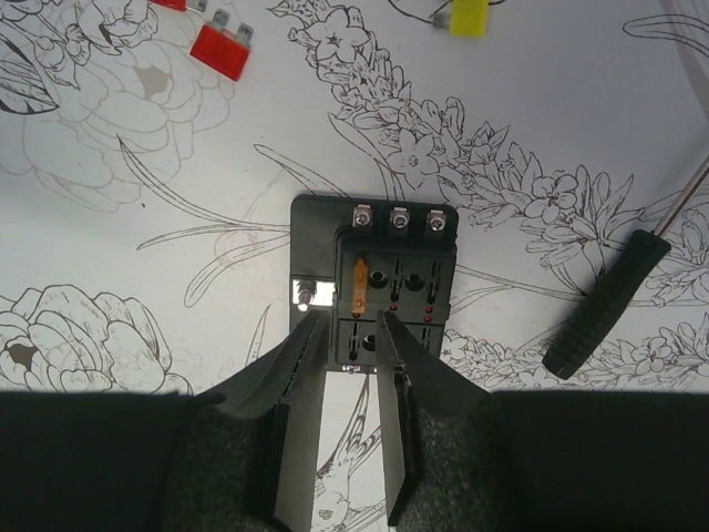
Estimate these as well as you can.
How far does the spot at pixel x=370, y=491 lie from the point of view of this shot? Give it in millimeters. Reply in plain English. The spot at pixel x=370, y=491 appears at a camera distance of 251 mm.
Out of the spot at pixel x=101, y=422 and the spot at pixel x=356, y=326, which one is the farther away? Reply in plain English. Measured from the camera, the farther of the spot at pixel x=101, y=422 and the spot at pixel x=356, y=326 is the spot at pixel x=356, y=326.
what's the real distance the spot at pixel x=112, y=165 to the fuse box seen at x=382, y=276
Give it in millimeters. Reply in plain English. Going straight from the spot at pixel x=112, y=165 to the fuse box seen at x=382, y=276 covers 122 mm.
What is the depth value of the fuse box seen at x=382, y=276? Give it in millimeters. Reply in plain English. The range from the camera to the fuse box seen at x=382, y=276 is 181 mm.
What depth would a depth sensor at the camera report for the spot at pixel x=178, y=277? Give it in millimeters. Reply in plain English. In camera coordinates, the spot at pixel x=178, y=277 has a depth of 200 mm.
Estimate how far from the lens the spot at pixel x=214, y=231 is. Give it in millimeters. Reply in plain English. The spot at pixel x=214, y=231 is at a depth of 191 mm.
